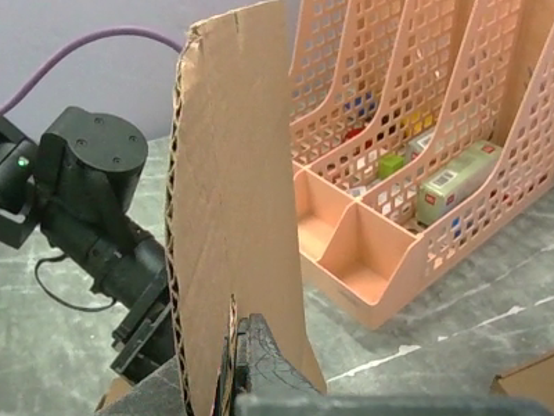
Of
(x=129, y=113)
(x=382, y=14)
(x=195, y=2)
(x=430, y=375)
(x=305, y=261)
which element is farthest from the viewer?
(x=129, y=113)

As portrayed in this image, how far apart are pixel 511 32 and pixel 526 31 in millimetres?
19

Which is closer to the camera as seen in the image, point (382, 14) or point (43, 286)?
point (43, 286)

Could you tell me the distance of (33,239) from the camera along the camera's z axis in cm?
71.8

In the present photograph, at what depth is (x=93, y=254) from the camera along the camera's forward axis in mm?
411

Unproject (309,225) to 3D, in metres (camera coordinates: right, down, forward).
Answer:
(0.037, 0.021, 0.637)

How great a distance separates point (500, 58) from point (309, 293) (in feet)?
1.094

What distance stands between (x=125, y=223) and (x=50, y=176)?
0.063 m

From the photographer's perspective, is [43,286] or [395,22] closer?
[43,286]

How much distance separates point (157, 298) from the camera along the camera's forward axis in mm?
387

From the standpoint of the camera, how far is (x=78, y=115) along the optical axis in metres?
0.389

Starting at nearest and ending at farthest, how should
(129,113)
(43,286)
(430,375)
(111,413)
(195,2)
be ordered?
(111,413) < (430,375) < (43,286) < (195,2) < (129,113)

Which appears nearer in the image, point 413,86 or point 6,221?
point 6,221

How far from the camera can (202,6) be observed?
0.809 m

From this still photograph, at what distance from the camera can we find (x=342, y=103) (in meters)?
0.731

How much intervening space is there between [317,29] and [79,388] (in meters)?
0.533

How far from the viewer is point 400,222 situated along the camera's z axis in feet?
2.126

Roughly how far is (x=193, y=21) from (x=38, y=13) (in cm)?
21.2

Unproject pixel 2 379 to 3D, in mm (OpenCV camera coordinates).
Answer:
(-291, 180, 550)

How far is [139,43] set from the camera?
2.657 feet

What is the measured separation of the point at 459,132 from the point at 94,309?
46.1 centimetres

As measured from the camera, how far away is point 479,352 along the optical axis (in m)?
0.514

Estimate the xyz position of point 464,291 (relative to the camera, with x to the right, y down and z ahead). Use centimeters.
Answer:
(19.7, 8.8, 57.1)
